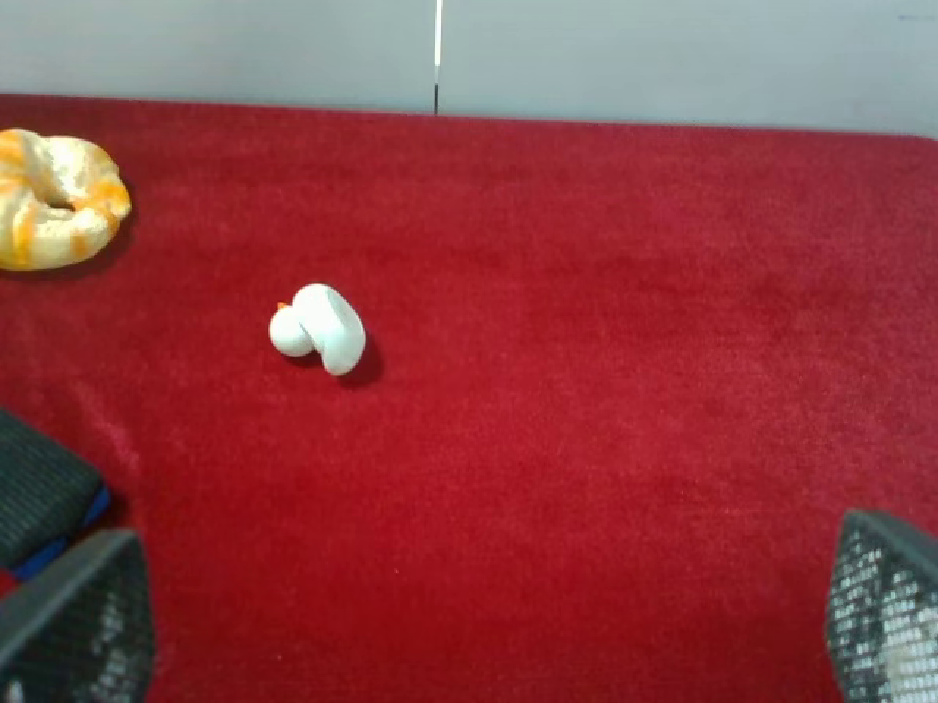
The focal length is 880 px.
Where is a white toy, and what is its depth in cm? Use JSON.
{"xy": [320, 322], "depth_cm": 47.0}
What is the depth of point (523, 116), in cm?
69.3
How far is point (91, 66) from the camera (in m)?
0.651
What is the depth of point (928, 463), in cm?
47.7
